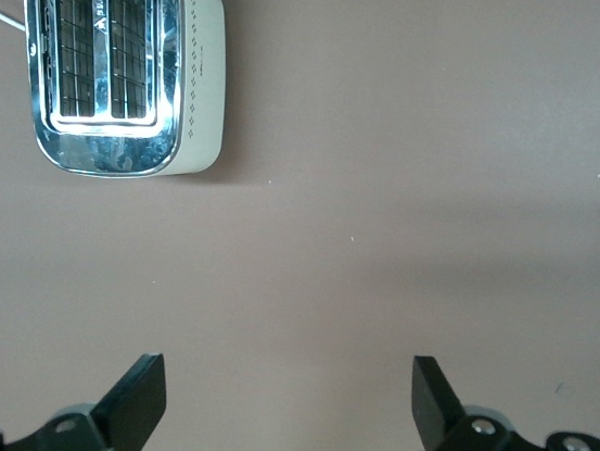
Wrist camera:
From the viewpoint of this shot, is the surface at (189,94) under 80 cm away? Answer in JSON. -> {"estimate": true}
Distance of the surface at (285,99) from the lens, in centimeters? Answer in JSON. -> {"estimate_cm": 56.8}
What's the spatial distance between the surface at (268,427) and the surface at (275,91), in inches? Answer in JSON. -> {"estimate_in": 19.5}
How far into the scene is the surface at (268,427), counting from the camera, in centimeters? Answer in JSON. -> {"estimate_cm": 64.3}
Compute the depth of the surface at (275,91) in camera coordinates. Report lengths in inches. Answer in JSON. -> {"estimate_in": 22.4}
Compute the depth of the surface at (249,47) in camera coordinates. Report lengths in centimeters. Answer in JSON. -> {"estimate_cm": 56.3}
